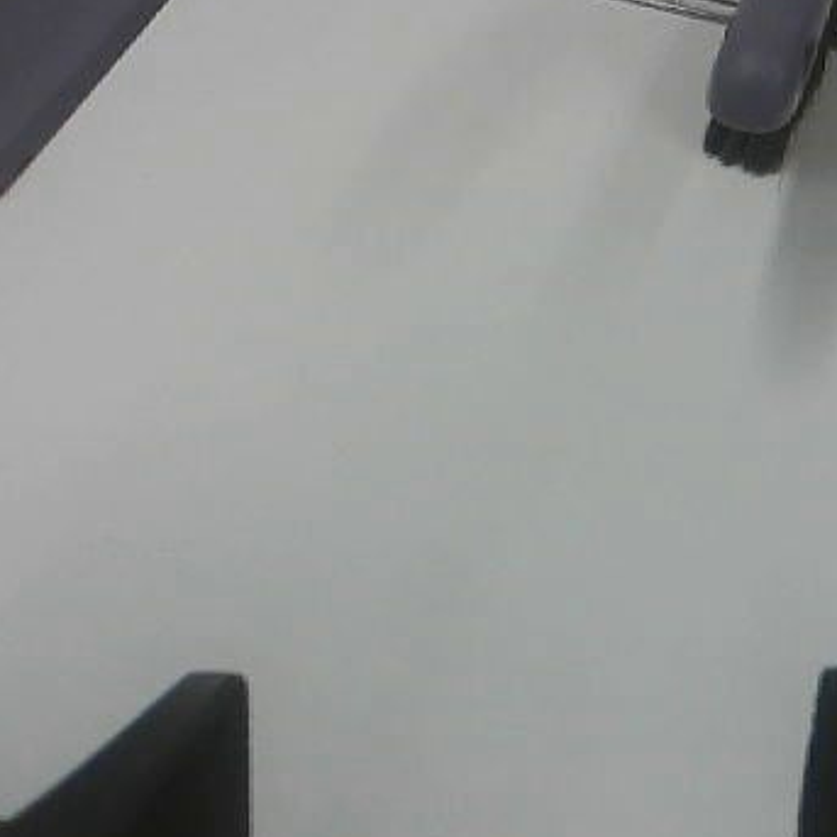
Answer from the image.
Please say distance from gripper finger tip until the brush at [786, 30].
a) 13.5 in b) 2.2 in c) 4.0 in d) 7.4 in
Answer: a
